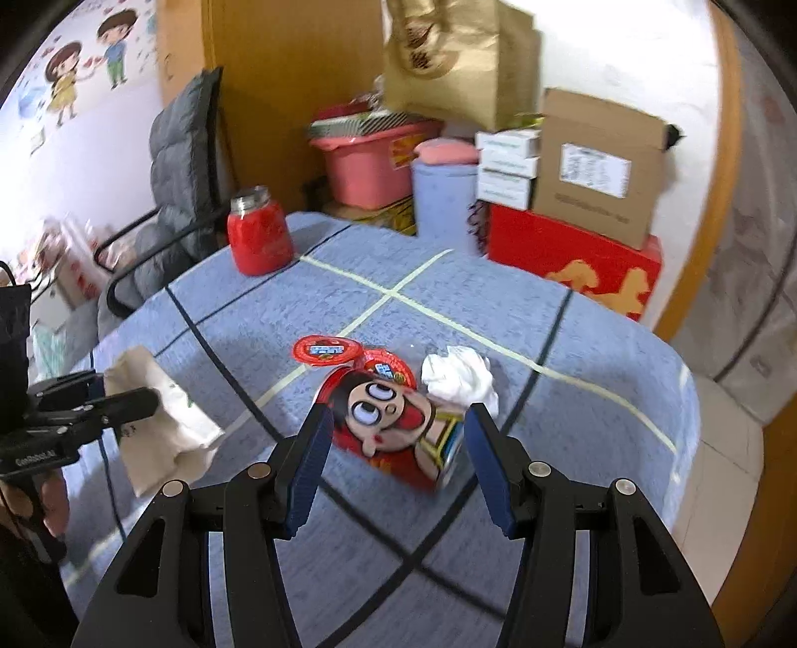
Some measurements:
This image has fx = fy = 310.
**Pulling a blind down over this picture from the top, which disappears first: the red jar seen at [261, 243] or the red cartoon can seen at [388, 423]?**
The red jar

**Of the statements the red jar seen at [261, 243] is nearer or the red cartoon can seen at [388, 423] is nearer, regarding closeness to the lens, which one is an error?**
The red jar is nearer

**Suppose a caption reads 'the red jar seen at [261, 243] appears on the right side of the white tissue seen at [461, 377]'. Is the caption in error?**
Yes

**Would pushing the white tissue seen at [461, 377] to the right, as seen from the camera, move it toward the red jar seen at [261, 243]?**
No

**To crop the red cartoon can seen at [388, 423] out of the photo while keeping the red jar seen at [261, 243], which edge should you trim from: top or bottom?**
Bottom

